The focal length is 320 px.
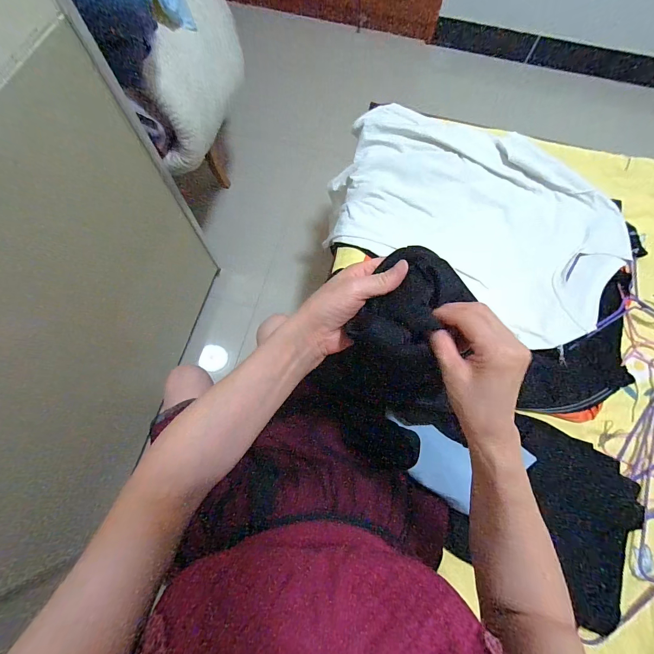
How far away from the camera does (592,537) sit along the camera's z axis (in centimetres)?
54.6

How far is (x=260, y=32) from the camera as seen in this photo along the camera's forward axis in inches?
43.57

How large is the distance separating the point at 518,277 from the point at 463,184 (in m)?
0.248

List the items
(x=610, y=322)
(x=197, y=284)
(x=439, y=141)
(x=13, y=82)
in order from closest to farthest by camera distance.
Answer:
(x=13, y=82) → (x=610, y=322) → (x=439, y=141) → (x=197, y=284)

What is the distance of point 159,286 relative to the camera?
891mm

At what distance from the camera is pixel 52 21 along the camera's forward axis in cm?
45.6

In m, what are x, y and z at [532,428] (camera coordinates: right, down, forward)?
(0.409, 0.201, 0.634)

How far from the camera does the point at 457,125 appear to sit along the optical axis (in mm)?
762

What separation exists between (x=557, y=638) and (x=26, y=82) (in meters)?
0.870

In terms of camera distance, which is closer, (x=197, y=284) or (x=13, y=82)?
(x=13, y=82)

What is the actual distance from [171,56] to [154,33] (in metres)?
0.045

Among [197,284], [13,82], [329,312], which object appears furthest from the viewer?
[197,284]

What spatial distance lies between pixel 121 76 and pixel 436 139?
0.659m

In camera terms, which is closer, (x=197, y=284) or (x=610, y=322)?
(x=610, y=322)

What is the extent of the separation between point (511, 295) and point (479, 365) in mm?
502

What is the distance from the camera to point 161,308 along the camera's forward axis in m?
0.922

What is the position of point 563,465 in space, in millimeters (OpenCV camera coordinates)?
(443, 258, 597)

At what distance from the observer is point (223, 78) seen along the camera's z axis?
0.859 metres

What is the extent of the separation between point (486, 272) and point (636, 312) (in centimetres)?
31.7

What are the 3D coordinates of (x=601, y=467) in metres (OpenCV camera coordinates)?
(0.489, 0.249, 0.568)

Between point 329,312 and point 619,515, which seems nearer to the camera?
point 329,312

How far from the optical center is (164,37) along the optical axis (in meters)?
0.639

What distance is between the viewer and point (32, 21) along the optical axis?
43.6 cm
